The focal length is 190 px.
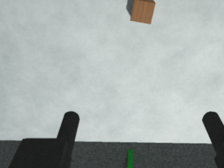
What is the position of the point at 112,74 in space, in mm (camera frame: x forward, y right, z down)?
(395, 1, -21)

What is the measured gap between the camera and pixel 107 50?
1.209 feet

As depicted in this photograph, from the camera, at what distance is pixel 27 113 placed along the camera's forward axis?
474 mm

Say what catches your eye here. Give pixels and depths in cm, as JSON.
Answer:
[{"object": "cube", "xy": [142, 10], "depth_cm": 28.9}]

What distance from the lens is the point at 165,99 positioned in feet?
1.36

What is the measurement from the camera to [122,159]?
174.4 centimetres

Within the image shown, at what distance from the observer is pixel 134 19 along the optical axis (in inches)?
11.75

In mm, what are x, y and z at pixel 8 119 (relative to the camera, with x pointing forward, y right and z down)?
(490, -253, 85)

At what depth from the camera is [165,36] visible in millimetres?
341

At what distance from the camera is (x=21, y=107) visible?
1.533 ft

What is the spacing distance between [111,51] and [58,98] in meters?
0.17

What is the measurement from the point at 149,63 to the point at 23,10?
0.849 ft

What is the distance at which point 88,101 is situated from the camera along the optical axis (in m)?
0.44
